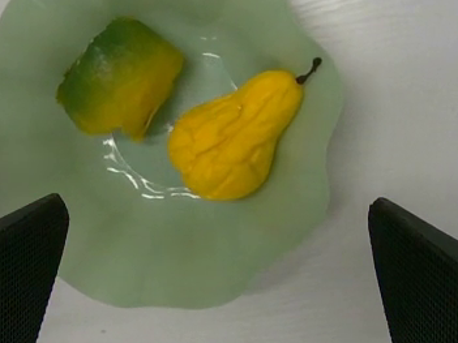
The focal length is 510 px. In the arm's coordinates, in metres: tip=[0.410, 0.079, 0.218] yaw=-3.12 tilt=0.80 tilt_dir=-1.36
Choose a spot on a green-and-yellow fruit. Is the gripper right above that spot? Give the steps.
Green-and-yellow fruit: pixel (116, 85)
Where the gripper would land: (281, 148)
Offset right in the image ≈ -0.095 m
Offset up in the image ≈ 0.037 m
Image right, in the arm's axes = (cos(yaw), sin(yaw)) = (cos(-3.12), sin(-3.12)) = (-1.000, -0.022)
Image up, in the arm's axes = (-sin(yaw), cos(yaw)) = (0.022, -1.000)
Move = offset right * image right + offset up * image up = -0.095 * (-1.000, -0.022) + 0.037 * (0.022, -1.000) = (0.096, -0.035) m
Target = tip + move = (0.410, 0.079) + (0.096, -0.035) = (0.506, 0.044) m
Length of the move = sqrt(0.096^2 + (-0.035)^2) = 0.102 m
Lined up (within 0.02 m)? 0.102 >= 0.02, so no
